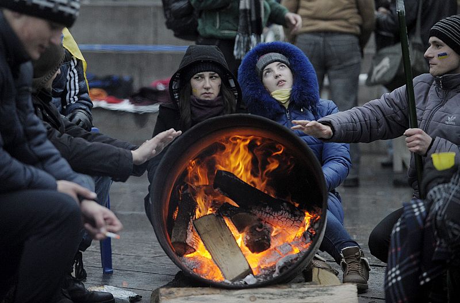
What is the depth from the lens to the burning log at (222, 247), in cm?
681.2
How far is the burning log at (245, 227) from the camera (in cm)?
712.9
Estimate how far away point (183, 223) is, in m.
6.988
